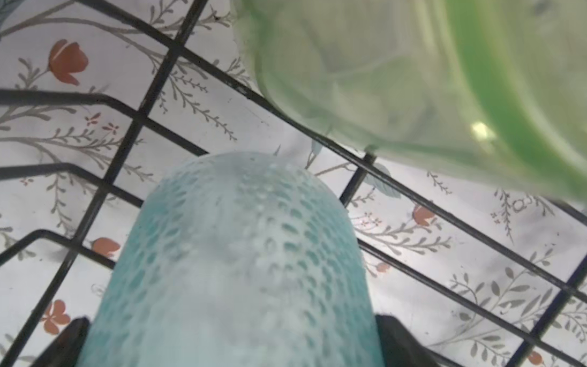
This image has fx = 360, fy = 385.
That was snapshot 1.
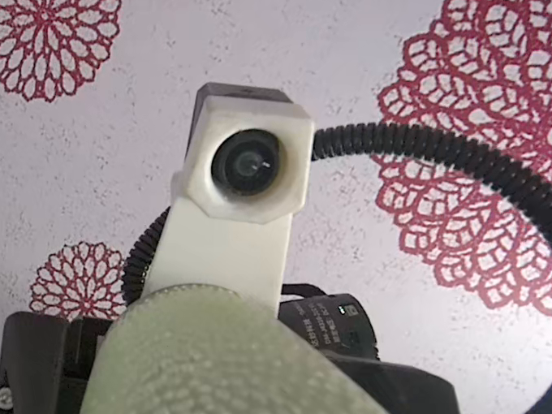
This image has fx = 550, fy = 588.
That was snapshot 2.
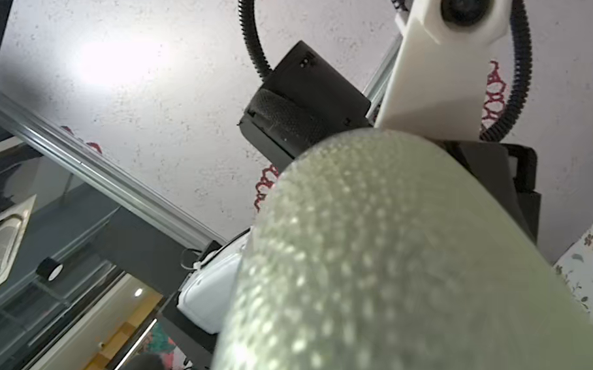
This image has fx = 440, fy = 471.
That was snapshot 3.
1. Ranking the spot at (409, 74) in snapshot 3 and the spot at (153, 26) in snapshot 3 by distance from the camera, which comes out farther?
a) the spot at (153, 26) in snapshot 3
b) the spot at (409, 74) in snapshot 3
a
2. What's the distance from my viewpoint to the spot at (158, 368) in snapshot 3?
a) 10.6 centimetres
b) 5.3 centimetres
a
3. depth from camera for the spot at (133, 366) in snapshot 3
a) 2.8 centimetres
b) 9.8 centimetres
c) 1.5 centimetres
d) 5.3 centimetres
b
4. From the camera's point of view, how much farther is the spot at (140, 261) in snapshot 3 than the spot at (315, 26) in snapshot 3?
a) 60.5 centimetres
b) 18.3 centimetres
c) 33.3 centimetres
c
